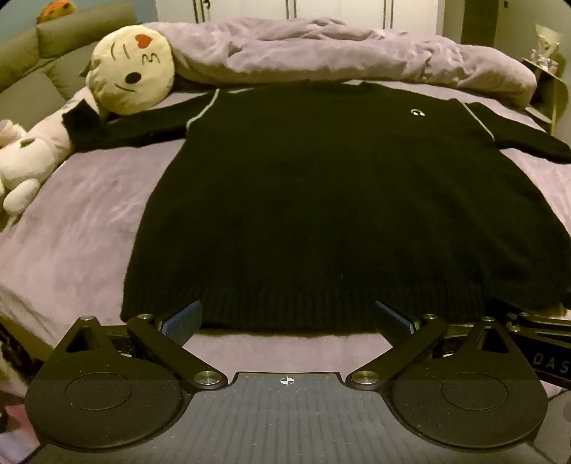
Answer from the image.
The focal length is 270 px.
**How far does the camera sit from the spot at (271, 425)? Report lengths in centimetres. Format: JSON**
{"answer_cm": 4.6}

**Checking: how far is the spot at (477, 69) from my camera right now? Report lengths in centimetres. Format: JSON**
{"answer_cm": 55.7}

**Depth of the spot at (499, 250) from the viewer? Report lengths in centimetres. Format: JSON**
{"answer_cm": 22.4}

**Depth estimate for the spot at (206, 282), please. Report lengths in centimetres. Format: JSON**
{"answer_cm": 22.9}

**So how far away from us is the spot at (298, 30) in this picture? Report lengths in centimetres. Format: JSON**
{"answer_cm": 78.9}

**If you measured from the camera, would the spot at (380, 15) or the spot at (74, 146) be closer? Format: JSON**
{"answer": "spot at (74, 146)"}

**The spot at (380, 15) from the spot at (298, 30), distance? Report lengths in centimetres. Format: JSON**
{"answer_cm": 146.6}

